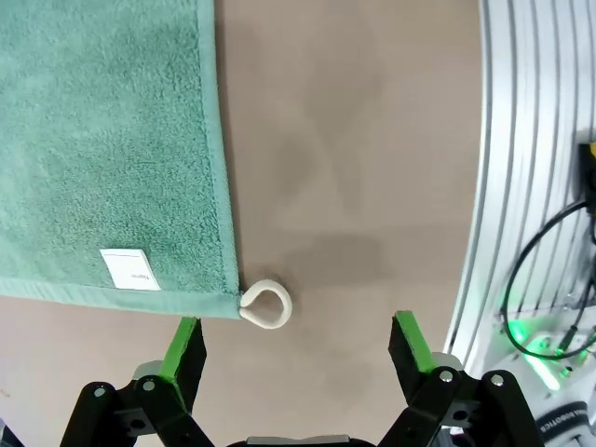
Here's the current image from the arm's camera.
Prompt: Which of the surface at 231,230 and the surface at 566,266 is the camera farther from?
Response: surface at 566,266

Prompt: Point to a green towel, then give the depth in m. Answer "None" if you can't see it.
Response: 103,140, 0.160 m

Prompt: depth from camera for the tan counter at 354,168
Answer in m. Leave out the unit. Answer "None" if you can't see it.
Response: 0.161

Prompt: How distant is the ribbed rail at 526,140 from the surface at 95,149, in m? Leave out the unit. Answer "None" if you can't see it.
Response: 0.366

